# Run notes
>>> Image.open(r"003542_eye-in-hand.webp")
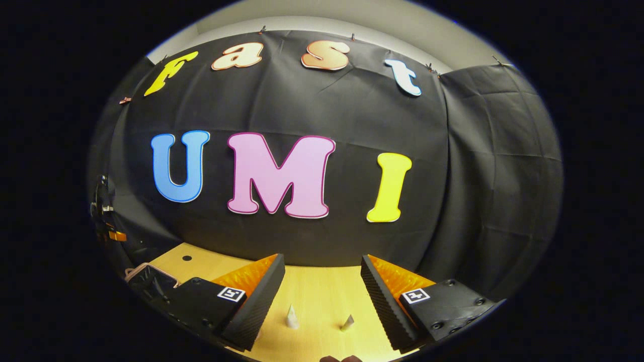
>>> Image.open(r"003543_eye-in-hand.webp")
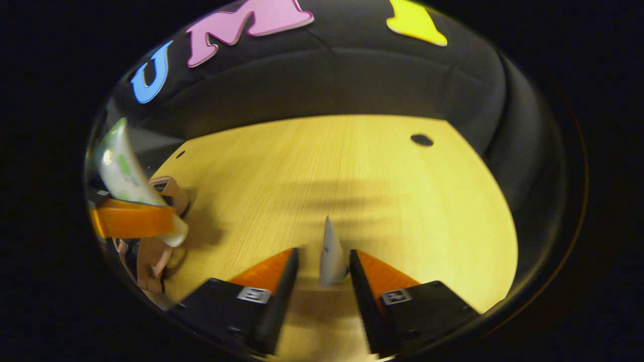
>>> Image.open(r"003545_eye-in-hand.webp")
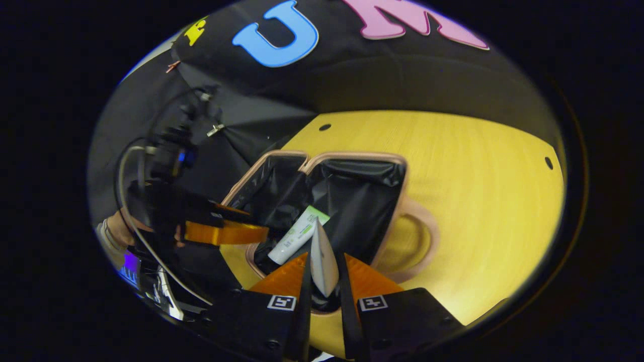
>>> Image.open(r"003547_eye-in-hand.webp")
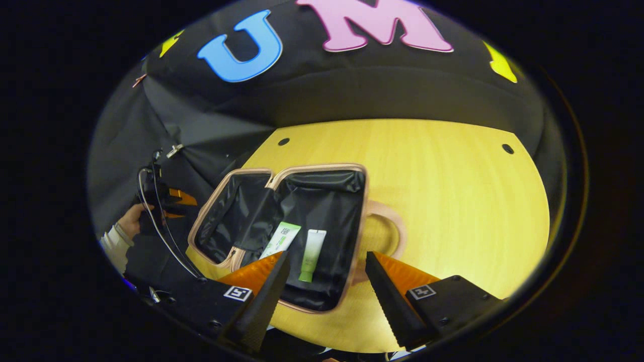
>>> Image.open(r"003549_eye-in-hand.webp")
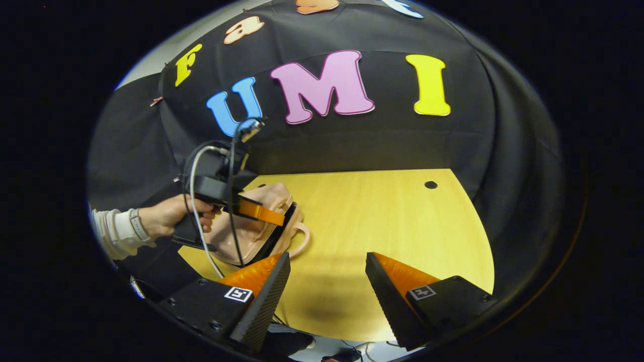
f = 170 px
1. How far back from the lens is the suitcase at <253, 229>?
350 millimetres from the camera.
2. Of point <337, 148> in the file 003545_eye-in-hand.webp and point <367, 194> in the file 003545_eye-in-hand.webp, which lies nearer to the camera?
Point <367, 194> in the file 003545_eye-in-hand.webp is closer.
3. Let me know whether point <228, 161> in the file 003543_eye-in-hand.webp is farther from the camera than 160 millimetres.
Yes.
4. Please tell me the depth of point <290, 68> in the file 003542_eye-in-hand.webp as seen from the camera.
Roughly 460 millimetres.
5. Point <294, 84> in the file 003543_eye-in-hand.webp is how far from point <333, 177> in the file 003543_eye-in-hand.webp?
It comes to 311 millimetres.
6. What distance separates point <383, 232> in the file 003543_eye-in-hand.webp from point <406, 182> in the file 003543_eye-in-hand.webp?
Looks like 108 millimetres.
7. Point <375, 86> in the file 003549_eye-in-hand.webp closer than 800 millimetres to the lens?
Yes.
